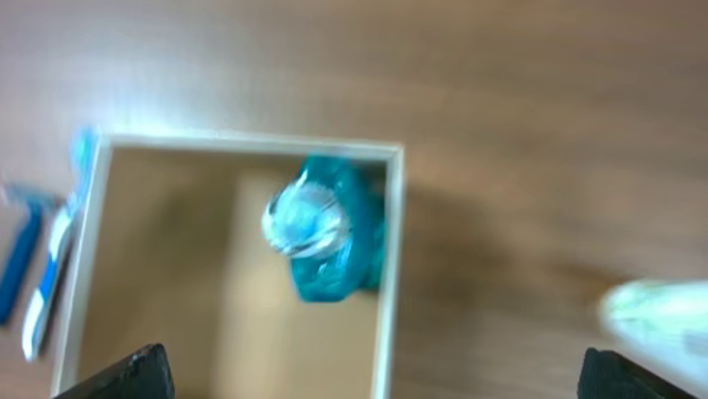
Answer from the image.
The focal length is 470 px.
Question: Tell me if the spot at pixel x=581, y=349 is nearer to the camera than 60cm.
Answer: yes

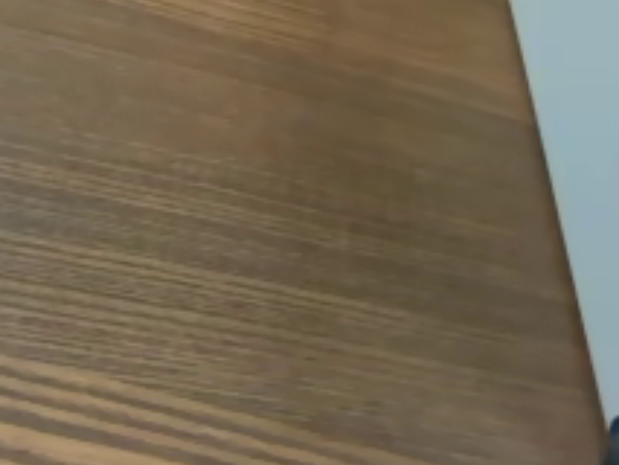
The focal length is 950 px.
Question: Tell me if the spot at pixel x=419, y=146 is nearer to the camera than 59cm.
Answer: yes

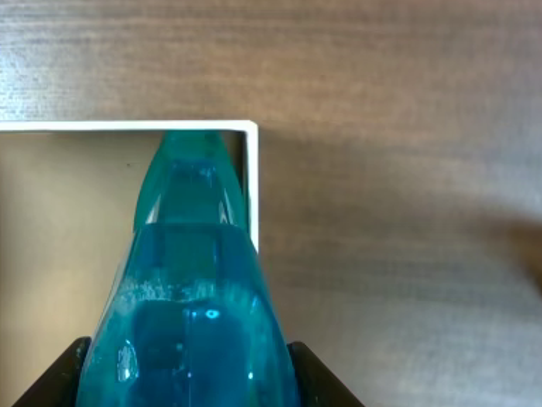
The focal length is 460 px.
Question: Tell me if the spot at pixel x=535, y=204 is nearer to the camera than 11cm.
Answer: no

